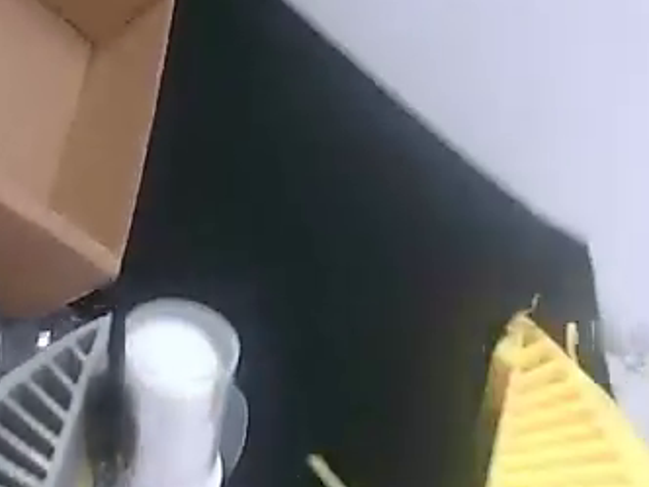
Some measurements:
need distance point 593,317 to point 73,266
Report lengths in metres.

about 0.581 metres

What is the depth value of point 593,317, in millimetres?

about 766 millimetres

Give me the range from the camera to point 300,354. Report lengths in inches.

about 16.9 inches

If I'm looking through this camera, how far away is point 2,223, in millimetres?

about 253 millimetres

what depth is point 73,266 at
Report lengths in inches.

about 10.6 inches

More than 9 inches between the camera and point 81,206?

yes

